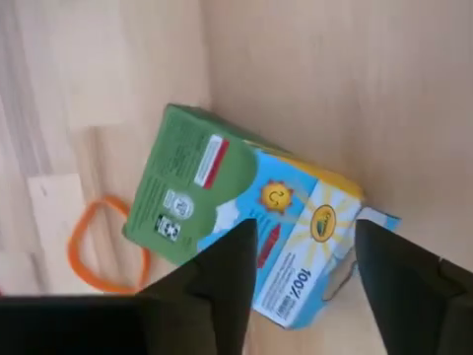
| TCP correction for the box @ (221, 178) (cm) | left by 3.6 and up by 0.8 |
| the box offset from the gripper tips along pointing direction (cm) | 3.4 |
